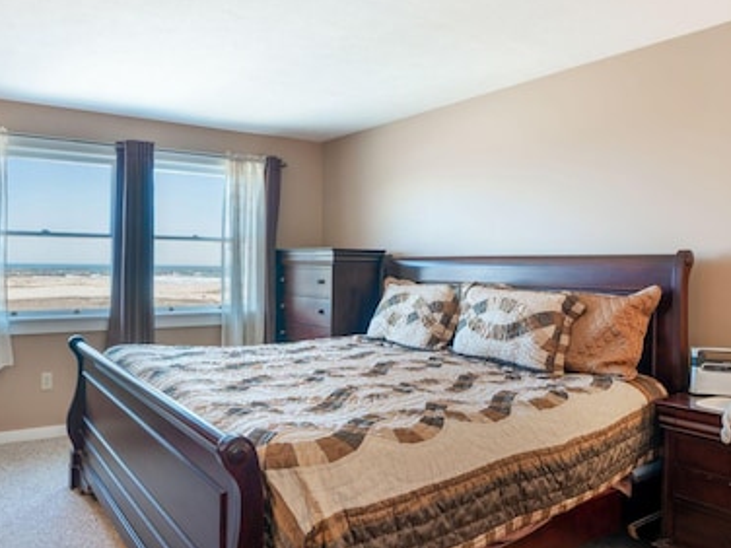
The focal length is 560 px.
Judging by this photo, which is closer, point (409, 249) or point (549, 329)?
point (549, 329)

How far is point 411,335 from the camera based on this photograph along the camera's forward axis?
3296 millimetres

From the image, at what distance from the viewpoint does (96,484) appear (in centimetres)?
240

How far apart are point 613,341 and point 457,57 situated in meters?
1.60

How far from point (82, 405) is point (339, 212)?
274cm

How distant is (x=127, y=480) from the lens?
6.77 ft

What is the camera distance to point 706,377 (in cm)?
255

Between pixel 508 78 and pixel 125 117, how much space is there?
8.59ft

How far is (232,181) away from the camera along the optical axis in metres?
4.33

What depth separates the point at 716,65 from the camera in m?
2.73

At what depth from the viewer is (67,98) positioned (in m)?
3.46

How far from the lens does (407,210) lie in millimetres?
4227

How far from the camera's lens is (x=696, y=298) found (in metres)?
2.80

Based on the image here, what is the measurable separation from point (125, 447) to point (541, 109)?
2.85 metres

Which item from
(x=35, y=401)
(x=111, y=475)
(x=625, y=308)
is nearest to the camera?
(x=111, y=475)

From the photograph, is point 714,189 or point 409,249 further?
point 409,249

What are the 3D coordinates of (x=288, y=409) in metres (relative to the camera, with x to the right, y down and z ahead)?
(-0.26, 0.45, 1.86)

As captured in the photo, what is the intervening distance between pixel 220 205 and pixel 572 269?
2629 mm

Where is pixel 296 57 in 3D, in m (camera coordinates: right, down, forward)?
(-0.37, -1.13, 2.92)

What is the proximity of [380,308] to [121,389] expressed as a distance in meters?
1.86

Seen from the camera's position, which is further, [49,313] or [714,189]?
[49,313]

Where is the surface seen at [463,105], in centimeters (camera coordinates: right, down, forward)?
(63, -111, 383)

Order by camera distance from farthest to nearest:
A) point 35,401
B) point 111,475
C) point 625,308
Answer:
point 35,401, point 625,308, point 111,475
